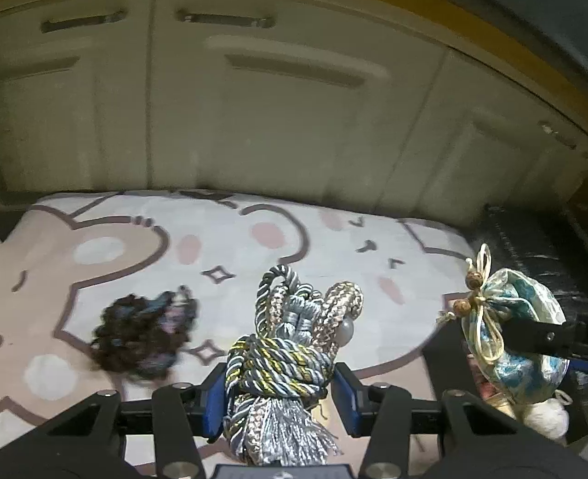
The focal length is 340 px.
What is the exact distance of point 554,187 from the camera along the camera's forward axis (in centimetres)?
49.3

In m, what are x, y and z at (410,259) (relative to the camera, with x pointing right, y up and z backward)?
(0.167, -0.027, -0.479)

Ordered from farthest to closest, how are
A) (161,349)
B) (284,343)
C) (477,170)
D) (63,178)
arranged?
(477,170) > (63,178) > (161,349) > (284,343)

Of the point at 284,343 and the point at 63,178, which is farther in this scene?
the point at 63,178

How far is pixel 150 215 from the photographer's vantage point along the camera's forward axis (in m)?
0.410

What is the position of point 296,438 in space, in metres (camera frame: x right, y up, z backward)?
(0.001, -0.065, -0.102)

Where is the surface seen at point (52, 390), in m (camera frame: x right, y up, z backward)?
(-0.215, -0.127, -0.230)

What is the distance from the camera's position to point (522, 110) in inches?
16.16

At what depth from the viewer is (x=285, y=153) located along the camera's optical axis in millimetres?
448

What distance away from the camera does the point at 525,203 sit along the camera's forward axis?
52.9 cm

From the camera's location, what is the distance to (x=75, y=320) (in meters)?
0.287

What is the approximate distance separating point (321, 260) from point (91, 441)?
1.246ft

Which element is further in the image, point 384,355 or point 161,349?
point 384,355

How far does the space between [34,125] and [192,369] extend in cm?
32.0

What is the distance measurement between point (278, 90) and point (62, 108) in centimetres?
24.8

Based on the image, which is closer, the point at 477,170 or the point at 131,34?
the point at 131,34

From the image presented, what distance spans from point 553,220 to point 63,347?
781mm

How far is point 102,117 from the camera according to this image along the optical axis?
1.075 ft

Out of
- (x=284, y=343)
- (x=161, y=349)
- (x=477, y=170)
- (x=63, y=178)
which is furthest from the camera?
(x=477, y=170)

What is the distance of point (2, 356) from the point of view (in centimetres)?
23.2

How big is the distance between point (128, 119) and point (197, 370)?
278 millimetres

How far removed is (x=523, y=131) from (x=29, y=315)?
2.271 feet

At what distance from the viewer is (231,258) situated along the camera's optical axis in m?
0.395
